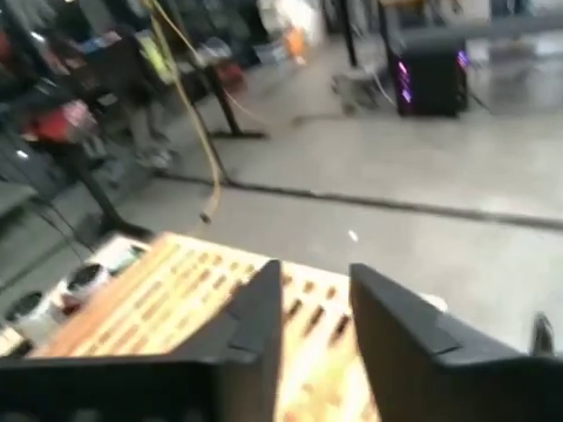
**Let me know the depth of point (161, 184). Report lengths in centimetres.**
About 327.8 centimetres.

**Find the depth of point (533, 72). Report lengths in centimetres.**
It's about 277.4 centimetres away.

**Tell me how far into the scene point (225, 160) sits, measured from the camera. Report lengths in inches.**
Looks like 130.2 inches.

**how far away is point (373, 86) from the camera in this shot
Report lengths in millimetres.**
The camera is 3498 millimetres from point (373, 86).

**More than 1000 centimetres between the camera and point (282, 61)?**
no

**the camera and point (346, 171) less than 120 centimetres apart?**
no

